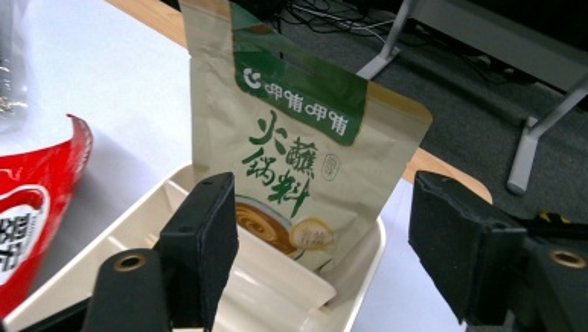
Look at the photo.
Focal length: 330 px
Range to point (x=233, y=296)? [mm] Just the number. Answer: 233
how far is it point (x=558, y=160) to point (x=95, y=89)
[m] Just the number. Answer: 1.785
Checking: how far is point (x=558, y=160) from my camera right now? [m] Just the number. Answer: 1.463
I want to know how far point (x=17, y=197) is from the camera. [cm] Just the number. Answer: 24.7
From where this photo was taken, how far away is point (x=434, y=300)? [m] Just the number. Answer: 0.264
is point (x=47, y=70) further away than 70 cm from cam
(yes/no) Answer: no
